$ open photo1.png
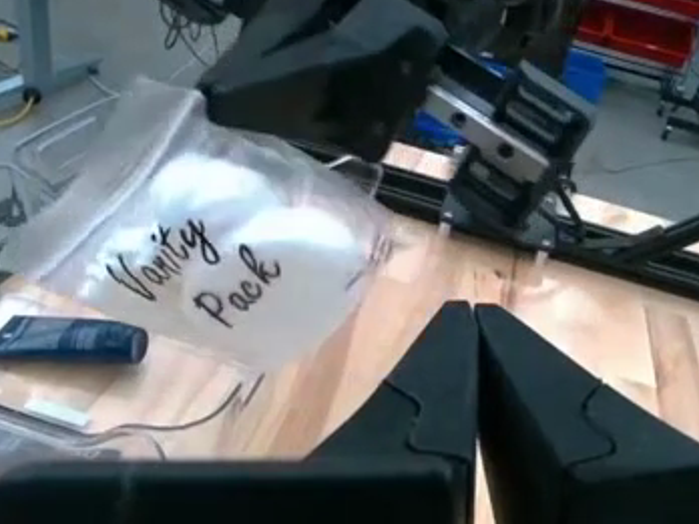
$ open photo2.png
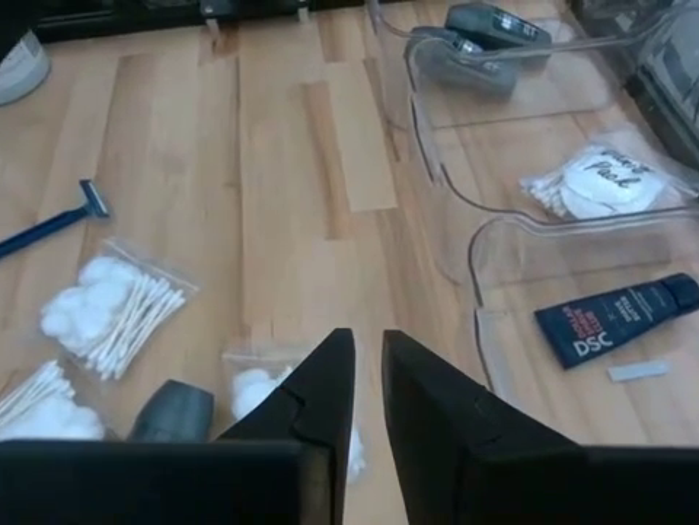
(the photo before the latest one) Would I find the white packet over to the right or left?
Left
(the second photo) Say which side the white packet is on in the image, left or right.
Right
